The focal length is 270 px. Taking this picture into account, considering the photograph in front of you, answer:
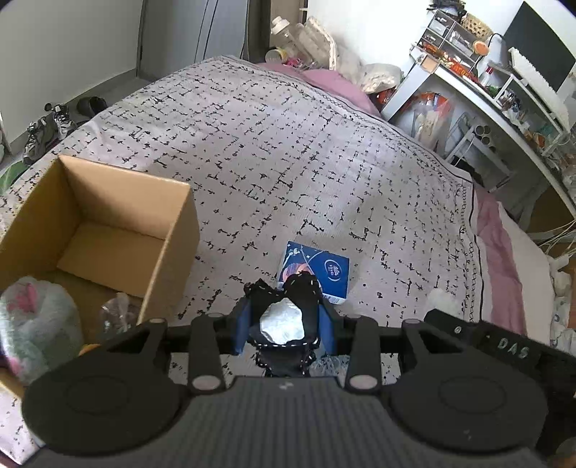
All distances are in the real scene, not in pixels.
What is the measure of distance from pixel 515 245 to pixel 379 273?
54.9 centimetres

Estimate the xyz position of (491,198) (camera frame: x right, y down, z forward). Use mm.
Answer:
(574, -115, 577)

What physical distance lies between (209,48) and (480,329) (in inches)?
57.39

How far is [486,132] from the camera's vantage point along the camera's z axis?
2.481ft

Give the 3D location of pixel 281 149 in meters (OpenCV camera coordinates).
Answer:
(-0.006, -0.145, 0.414)

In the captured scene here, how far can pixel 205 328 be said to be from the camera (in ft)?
0.286

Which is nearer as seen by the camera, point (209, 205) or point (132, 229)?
point (132, 229)

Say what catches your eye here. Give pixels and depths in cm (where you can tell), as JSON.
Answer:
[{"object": "open cardboard box", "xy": [97, 223], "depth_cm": 24.8}, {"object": "blue tissue pack", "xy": [317, 268]}, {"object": "cluttered white desk", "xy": [504, 90]}, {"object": "patterned bedspread", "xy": [288, 162], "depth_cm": 39.6}, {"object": "crumpled clear wrapper", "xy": [117, 313]}]

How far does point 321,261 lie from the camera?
27.6 centimetres

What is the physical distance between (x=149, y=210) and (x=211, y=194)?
0.355 feet

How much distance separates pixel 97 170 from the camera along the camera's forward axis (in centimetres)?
19.1

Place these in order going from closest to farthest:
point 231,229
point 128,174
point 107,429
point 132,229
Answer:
point 107,429, point 128,174, point 132,229, point 231,229

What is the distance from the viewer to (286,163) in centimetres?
39.2

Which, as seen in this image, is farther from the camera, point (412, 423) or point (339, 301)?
point (339, 301)

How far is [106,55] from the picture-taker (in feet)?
3.078

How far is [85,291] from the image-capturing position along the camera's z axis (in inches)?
8.19

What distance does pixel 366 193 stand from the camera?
39.3 cm

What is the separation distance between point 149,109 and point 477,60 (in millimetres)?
1024
